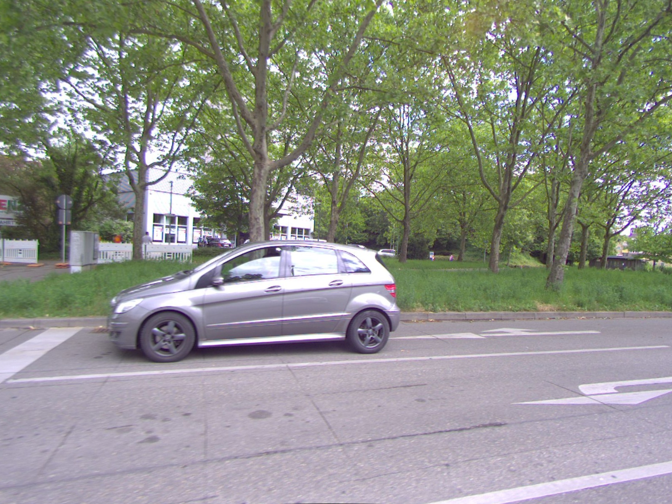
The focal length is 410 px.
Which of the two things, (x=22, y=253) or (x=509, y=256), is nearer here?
(x=22, y=253)

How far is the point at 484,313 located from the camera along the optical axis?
981 cm

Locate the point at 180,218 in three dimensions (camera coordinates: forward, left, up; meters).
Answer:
(45.02, 16.92, 3.56)

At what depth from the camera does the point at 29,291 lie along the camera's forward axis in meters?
7.94

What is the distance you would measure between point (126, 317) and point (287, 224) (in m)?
51.9

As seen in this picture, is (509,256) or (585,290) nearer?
(585,290)

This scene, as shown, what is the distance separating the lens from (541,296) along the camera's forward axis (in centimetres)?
1122

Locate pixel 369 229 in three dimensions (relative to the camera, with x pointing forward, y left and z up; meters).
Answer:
(78.02, -6.36, 4.01)

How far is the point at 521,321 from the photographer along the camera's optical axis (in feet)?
30.3

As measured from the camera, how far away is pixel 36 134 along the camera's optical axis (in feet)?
53.3

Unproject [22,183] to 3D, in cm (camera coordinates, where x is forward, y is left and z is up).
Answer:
(2241, 1702, 357)

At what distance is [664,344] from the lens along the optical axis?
24.1 ft

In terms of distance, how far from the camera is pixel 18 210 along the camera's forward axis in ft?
77.3

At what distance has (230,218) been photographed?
112 ft

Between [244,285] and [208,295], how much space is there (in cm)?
47

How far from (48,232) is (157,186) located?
67.9ft

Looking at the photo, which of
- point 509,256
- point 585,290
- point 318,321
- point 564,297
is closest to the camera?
point 318,321

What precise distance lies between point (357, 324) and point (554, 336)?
4.04 metres

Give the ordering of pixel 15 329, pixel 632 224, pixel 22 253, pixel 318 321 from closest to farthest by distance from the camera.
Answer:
pixel 318 321, pixel 15 329, pixel 22 253, pixel 632 224

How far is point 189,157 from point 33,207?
8859 millimetres

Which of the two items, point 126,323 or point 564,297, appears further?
point 564,297

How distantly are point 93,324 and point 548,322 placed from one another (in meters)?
9.10

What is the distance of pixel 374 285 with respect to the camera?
6127 millimetres
